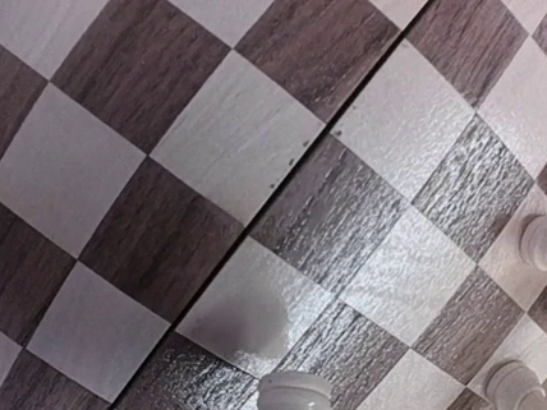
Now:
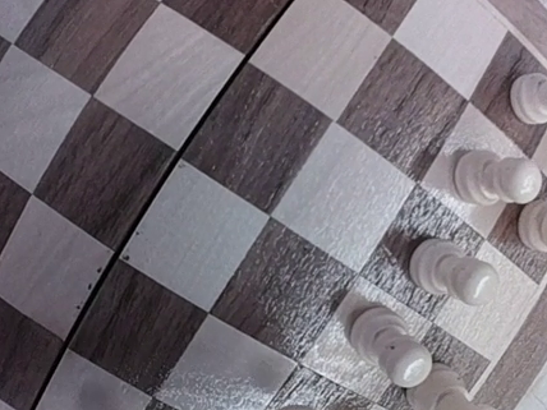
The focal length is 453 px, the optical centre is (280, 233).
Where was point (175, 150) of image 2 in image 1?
[400, 29]
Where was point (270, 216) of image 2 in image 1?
[476, 111]
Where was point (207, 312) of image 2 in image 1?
[410, 202]
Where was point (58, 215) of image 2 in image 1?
[263, 76]
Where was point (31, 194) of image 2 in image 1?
[231, 49]
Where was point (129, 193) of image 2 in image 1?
[350, 64]
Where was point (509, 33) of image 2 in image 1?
out of view
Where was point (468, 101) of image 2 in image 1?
out of view
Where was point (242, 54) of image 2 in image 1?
out of view
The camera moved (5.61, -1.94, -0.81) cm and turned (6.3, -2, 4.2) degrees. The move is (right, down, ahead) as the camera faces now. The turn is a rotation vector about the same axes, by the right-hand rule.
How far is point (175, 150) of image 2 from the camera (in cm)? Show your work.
Match in image 1: (400, 29)
Lens distortion: too large to triangulate
Depth by eye: about 11.2 cm
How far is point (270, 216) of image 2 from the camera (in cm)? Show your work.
Match in image 1: (476, 111)
Lens distortion: too large to triangulate
Depth by eye: about 11.8 cm
